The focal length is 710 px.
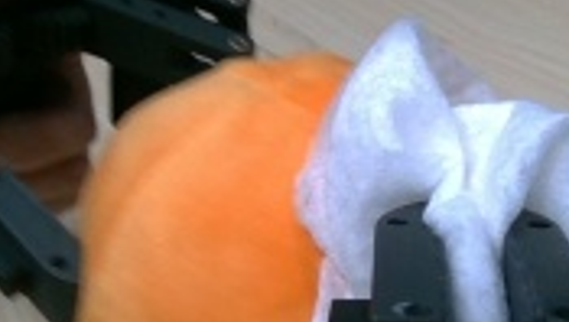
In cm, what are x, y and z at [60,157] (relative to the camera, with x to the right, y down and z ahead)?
(-7.0, -0.1, 23.9)

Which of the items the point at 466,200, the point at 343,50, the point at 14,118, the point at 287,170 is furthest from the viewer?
the point at 343,50

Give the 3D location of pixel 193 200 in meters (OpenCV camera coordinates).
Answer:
(-0.015, 0.007, 0.120)

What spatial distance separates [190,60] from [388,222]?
0.131m

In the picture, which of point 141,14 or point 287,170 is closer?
point 287,170

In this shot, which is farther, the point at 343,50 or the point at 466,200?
the point at 343,50

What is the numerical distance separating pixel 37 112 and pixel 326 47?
232 millimetres

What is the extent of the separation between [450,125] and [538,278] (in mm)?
31

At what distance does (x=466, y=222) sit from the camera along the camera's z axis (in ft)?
0.304

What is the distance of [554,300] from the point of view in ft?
0.242

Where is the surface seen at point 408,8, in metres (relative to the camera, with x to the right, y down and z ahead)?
(0.080, -0.098, 0.455)

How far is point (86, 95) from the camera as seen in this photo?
244 mm

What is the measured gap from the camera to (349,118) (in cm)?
10.0

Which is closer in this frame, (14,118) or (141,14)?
(141,14)

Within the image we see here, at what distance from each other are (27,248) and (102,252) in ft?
0.117

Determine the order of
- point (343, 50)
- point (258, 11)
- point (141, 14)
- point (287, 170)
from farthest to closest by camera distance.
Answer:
point (258, 11), point (343, 50), point (141, 14), point (287, 170)

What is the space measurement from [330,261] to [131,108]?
0.466 feet

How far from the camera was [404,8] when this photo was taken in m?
0.456

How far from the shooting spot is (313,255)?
0.116 m

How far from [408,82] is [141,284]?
0.052 meters

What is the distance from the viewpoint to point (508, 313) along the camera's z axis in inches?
3.37

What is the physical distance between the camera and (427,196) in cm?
10.1

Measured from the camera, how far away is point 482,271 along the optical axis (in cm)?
8.8
